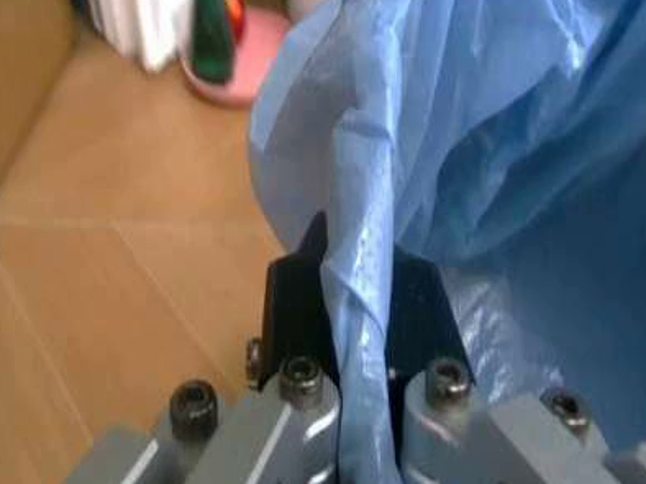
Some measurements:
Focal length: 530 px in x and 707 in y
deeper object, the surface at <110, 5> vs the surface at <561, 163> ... The surface at <110, 5>.
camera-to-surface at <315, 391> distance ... 93 mm.
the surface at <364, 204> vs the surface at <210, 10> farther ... The surface at <210, 10>.
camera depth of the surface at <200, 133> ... 829 mm.
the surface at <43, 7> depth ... 844 mm.
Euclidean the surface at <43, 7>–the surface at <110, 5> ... 110 mm.
